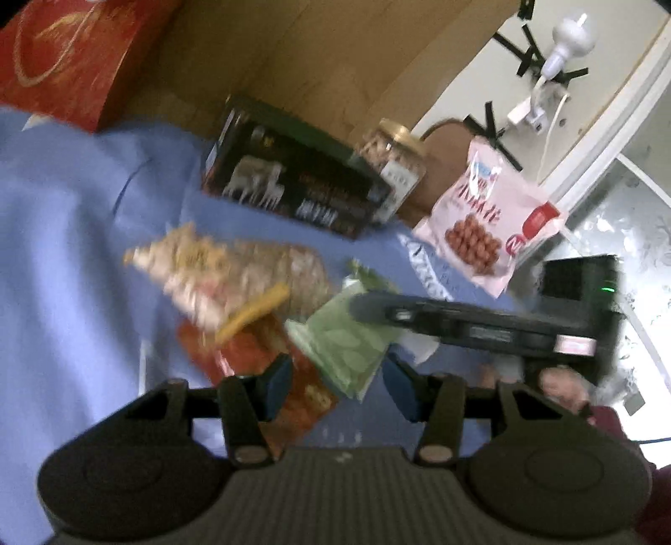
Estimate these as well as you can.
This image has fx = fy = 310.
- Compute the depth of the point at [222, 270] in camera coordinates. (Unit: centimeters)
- 17.7 cm
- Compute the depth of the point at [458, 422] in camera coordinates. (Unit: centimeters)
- 6.8 cm
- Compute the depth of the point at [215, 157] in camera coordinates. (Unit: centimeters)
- 24.6 cm
